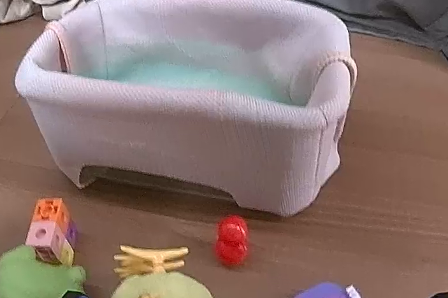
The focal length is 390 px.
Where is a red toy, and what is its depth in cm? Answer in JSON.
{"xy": [232, 240], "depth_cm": 25.1}
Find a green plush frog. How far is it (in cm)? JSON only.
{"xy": [32, 282], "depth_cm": 19.9}
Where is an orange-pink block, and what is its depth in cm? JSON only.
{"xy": [50, 228], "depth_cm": 23.1}
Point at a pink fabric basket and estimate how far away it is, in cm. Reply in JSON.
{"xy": [181, 138], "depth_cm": 23.7}
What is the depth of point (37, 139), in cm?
34.5
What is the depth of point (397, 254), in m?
0.279
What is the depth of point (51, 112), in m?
0.240
